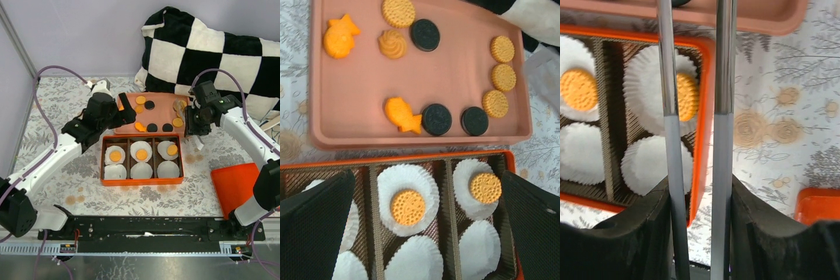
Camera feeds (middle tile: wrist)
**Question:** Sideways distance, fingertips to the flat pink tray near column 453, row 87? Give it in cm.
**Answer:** Right: 3.5 centimetres

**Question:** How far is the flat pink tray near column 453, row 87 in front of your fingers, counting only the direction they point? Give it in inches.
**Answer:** About 9.4 inches

